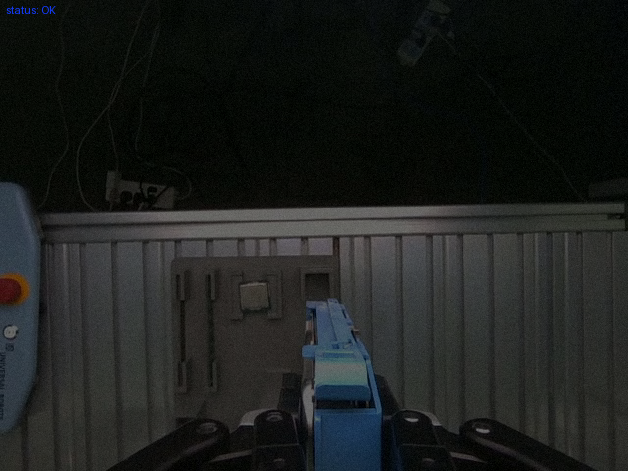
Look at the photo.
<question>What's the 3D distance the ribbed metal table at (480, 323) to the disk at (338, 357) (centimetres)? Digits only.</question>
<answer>42.2</answer>
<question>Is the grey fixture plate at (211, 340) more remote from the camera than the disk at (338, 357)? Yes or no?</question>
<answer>yes</answer>
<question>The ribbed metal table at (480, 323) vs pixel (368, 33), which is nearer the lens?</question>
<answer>ribbed metal table at (480, 323)</answer>
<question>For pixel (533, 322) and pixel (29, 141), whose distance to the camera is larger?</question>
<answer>pixel (29, 141)</answer>
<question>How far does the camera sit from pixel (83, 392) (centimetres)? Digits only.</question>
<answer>48.6</answer>
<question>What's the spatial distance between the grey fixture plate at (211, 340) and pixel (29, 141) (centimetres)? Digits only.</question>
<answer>127.8</answer>
